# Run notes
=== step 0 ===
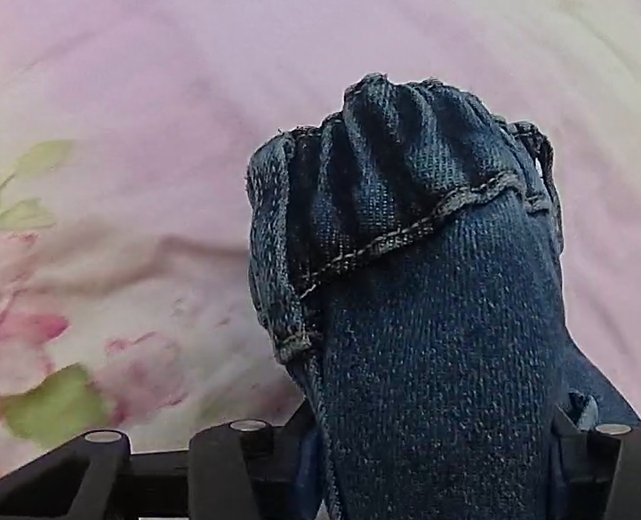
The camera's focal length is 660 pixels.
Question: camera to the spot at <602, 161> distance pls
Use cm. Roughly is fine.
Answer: approximately 37 centimetres

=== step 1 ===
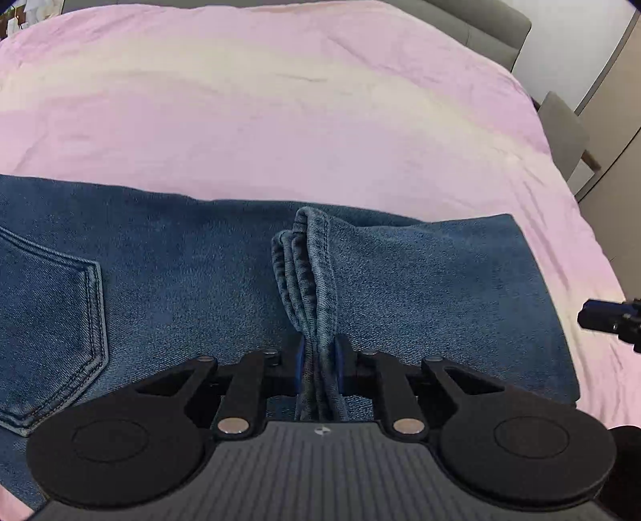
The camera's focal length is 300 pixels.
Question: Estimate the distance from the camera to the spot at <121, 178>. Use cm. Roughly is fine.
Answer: approximately 21 centimetres

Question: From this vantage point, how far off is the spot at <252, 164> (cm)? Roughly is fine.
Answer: approximately 27 centimetres

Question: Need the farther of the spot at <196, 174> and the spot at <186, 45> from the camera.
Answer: the spot at <186, 45>

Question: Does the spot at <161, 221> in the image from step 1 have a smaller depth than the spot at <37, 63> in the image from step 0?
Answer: yes

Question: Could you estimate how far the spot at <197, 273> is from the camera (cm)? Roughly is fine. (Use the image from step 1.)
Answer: approximately 18 centimetres

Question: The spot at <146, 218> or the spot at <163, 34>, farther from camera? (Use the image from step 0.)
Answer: the spot at <163, 34>

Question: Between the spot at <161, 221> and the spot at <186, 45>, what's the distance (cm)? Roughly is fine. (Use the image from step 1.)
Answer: approximately 42 centimetres

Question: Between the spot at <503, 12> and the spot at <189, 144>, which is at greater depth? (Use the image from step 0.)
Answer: the spot at <503, 12>

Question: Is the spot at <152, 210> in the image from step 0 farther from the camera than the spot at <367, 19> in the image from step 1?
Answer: no

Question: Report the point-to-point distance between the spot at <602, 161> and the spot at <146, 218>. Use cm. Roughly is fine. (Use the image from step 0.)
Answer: approximately 27 centimetres

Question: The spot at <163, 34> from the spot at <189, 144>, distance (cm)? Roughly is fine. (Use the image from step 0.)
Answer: approximately 7 centimetres

